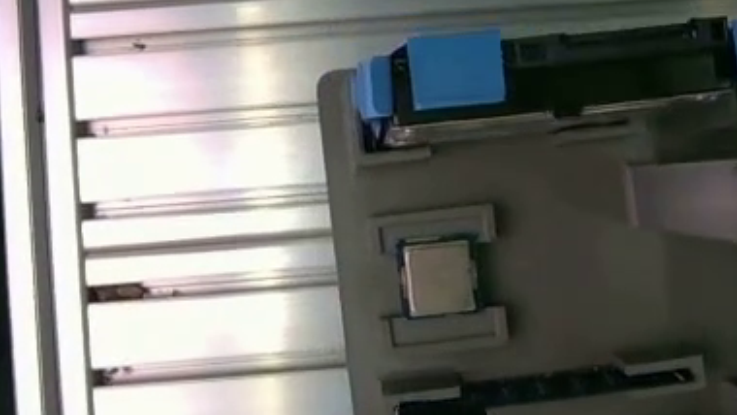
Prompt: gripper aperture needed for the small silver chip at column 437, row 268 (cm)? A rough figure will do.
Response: 3cm

